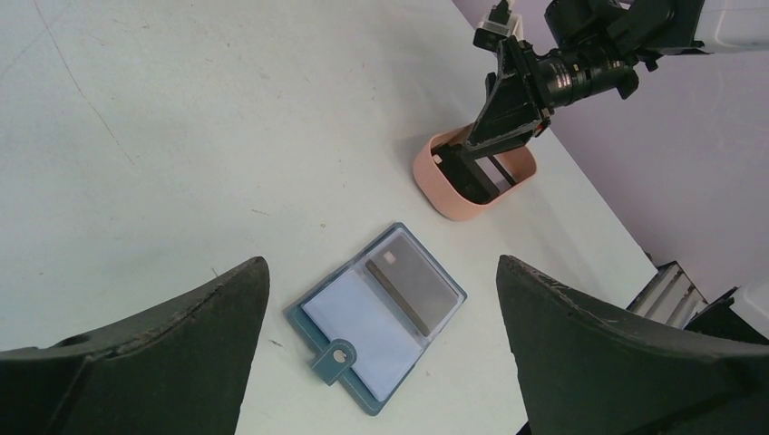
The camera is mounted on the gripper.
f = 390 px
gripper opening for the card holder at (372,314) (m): 0.10
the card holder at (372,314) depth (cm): 33
